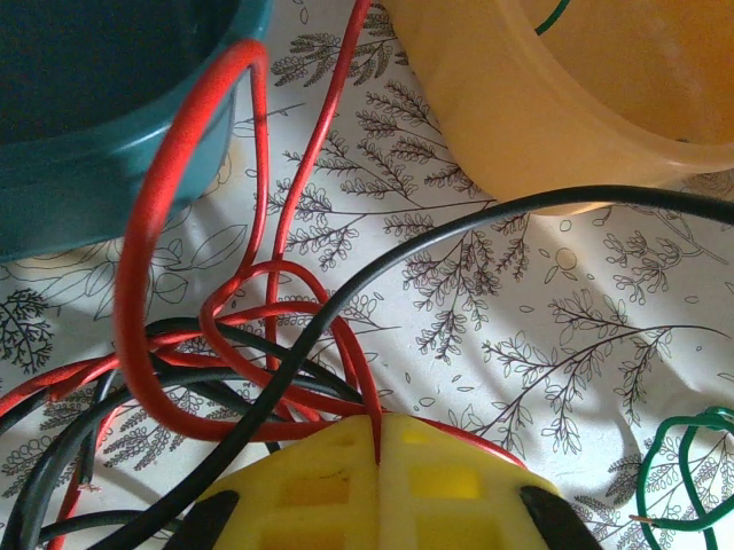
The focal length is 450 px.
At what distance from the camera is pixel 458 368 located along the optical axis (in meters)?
0.147

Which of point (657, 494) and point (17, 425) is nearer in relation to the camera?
point (17, 425)

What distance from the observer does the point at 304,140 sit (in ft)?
0.508

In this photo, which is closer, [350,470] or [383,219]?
[350,470]

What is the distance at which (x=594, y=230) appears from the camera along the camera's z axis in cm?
17.6

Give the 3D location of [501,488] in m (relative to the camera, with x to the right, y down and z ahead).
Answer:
(0.019, 0.030, 0.063)

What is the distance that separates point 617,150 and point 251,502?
0.107 meters

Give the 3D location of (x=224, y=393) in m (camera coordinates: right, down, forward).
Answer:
(-0.040, 0.033, 0.123)

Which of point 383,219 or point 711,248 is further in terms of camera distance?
point 711,248

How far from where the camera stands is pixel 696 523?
0.476 feet

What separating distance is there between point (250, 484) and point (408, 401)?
0.262 feet

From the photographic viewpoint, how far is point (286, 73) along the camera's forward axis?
0.525ft

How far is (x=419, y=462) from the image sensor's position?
0.235 ft

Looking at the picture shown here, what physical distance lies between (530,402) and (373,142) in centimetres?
10.6

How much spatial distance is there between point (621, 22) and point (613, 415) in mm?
179

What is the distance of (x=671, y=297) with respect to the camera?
0.177m

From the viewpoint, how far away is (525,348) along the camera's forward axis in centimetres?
15.5
